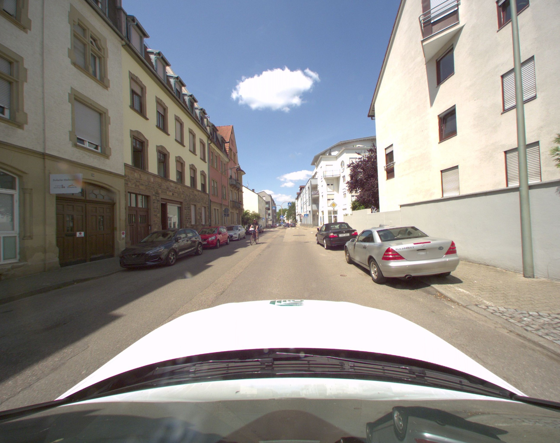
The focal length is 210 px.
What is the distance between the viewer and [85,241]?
361 inches

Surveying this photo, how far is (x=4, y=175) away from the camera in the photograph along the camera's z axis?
7.61m

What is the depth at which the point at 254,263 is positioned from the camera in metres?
7.66

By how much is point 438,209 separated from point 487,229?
1.84 meters

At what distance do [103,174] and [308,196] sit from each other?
140 ft

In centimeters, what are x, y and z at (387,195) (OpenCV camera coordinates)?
(726, -168, 1468)

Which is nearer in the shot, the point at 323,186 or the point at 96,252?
the point at 96,252

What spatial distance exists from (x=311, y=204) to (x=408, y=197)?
3323cm

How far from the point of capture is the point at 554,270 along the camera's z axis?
4191mm

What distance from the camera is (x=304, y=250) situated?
10945 mm

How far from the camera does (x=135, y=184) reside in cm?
1203

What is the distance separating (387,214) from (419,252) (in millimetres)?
7105

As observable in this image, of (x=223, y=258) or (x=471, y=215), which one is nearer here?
(x=471, y=215)

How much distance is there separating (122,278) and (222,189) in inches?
909

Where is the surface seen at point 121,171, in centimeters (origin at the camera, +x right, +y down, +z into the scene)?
(-846, -252, 1091)

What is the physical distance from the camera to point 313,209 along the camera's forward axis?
45.7 metres

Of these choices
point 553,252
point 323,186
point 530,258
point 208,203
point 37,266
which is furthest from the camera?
point 323,186

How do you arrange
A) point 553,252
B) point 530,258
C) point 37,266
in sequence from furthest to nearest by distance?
point 37,266 → point 530,258 → point 553,252

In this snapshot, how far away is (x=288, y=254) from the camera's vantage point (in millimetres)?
9822

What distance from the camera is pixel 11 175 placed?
6.84 metres

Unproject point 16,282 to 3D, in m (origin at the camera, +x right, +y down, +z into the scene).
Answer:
(-7.69, 1.76, 6.02)

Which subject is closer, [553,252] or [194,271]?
[553,252]

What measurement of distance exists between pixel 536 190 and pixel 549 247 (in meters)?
1.19
